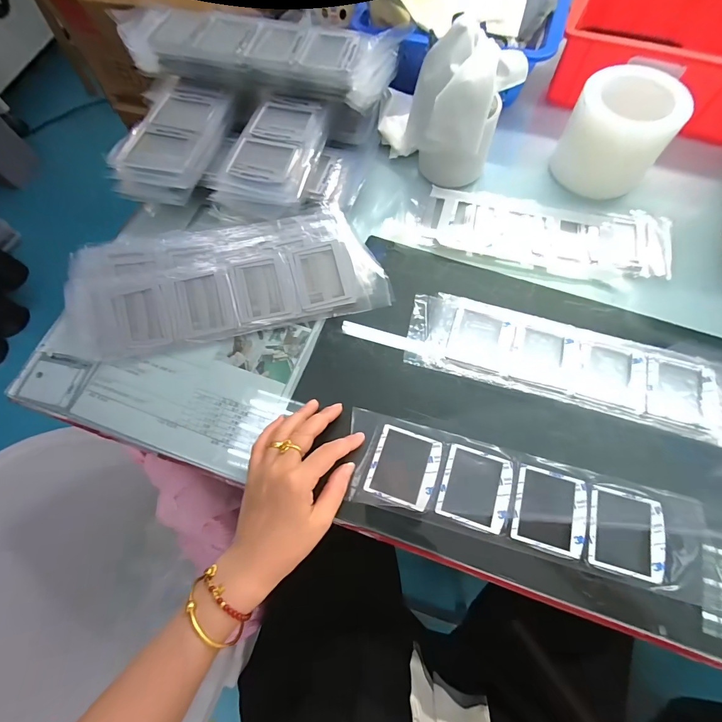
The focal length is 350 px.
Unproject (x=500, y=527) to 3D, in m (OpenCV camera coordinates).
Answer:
(0.124, 0.147, 0.307)

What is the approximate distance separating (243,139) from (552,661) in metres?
0.74

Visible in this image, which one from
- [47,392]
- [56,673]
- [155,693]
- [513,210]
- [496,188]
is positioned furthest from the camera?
[56,673]

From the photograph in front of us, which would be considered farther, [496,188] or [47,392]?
[496,188]

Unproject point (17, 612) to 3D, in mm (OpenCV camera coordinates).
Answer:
(-583, 429, 596)

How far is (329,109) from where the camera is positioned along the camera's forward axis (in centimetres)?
45.3

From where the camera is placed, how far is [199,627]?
0.25m

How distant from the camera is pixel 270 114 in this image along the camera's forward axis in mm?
452

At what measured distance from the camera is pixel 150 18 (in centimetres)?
48.7

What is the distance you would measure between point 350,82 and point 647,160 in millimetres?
361

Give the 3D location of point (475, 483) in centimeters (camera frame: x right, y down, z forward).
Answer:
(11.7, 12.5, 35.6)

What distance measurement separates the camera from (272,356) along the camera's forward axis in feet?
1.28

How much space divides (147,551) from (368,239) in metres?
0.84

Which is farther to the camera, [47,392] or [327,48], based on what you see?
[327,48]

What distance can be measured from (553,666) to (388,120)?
29.14 inches

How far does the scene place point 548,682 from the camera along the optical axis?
413mm

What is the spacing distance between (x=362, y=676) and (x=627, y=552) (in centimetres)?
32.8

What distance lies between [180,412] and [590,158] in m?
0.56

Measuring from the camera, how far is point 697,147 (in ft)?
1.54

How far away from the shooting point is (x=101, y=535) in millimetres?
728

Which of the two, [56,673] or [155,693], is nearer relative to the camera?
[155,693]

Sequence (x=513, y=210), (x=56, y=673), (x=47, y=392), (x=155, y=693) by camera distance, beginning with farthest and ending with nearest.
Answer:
(x=56, y=673)
(x=513, y=210)
(x=47, y=392)
(x=155, y=693)

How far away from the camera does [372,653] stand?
434 mm
